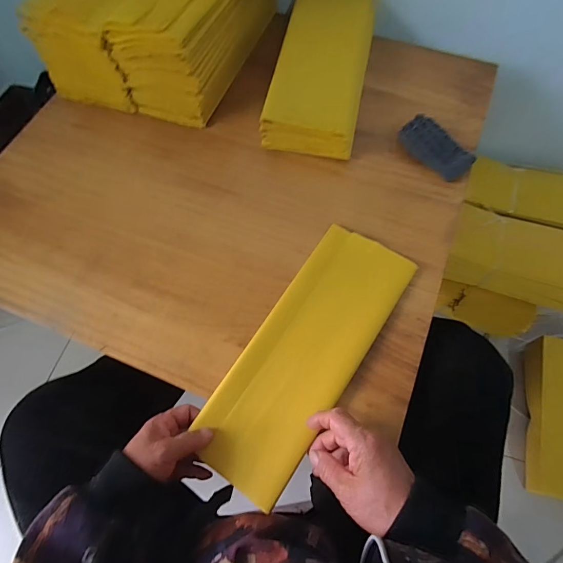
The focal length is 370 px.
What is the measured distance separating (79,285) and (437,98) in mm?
600

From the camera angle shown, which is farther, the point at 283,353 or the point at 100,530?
the point at 283,353

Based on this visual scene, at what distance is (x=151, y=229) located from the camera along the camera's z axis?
0.506m

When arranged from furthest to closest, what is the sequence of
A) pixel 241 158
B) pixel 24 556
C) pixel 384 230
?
pixel 241 158 > pixel 384 230 > pixel 24 556

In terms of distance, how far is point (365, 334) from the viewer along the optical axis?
42.3 cm

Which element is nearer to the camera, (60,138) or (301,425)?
(301,425)

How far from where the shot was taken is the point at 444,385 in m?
0.453

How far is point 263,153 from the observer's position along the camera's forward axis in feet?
1.813

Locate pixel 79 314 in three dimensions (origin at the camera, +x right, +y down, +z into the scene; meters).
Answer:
(-0.249, 0.040, 0.451)

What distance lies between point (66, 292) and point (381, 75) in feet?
1.940

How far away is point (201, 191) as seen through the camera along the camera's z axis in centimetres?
52.3

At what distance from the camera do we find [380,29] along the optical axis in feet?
2.231

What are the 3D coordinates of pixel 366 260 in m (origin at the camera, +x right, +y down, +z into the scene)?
(0.107, -0.027, 0.457)

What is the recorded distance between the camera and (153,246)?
0.494m

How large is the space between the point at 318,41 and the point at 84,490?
625mm

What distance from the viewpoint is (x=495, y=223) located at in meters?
0.704

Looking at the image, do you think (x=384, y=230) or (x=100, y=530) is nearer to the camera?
(x=100, y=530)

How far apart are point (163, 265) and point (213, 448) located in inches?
9.26

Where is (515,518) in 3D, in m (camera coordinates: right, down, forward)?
(0.485, 0.491, 0.760)

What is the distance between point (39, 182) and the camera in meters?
0.538

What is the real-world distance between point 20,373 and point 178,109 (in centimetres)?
81.8

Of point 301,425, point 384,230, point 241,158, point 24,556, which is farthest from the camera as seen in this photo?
point 241,158

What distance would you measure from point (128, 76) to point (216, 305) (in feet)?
1.199
